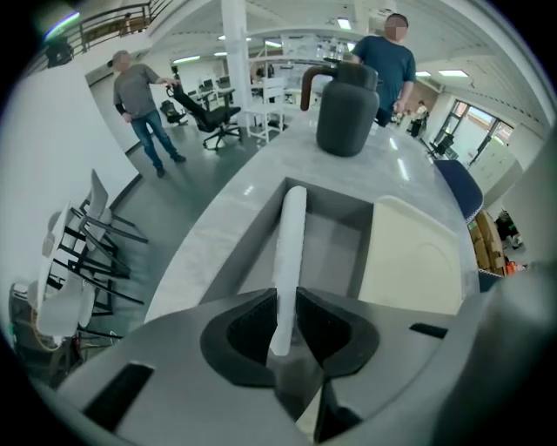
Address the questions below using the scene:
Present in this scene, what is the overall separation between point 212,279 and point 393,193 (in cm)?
39.8

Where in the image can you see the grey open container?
[336,248]

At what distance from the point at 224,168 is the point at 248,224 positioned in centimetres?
159.9

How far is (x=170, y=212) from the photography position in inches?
44.80

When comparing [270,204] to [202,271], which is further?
[270,204]

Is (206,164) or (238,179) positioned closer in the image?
(238,179)

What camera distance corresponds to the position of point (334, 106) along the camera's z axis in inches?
8.60

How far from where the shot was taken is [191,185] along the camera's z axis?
1.34 m

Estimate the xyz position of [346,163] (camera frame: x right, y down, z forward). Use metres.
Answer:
(0.163, -0.156, 0.301)

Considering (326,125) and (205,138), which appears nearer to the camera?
(326,125)

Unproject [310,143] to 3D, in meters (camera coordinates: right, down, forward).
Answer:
(0.081, -0.240, 0.351)

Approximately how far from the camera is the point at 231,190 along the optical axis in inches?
9.75

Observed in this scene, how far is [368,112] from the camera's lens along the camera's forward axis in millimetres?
204

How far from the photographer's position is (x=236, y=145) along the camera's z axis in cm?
179.4

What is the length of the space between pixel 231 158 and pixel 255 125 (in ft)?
3.81

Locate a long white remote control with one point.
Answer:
[290, 252]

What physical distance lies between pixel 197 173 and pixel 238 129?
122.5 cm

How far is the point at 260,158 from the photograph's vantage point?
30.5 cm

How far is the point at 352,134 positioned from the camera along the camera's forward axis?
253mm
